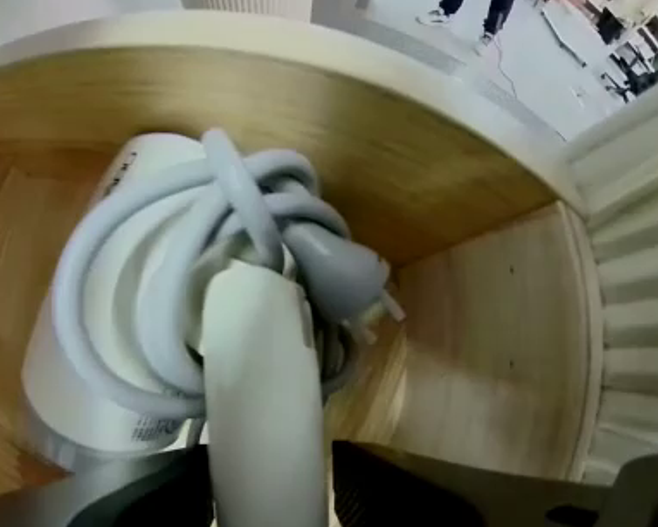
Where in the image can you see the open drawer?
(493, 316)

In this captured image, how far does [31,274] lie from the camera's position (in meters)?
0.098

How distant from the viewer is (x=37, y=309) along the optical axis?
0.096m

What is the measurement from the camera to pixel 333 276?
0.071 meters

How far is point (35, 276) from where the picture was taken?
3.88 inches

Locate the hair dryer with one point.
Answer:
[174, 316]

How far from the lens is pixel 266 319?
0.055 meters

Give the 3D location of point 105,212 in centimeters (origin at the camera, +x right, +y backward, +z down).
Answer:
(-5.4, -5.1, -1.6)

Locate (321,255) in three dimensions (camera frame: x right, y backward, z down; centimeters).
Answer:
(-0.2, -7.2, -0.2)

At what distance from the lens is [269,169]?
0.219 feet

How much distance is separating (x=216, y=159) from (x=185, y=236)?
0.020m

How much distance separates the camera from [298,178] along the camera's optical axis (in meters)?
0.077

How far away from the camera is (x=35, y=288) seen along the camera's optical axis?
9.8cm
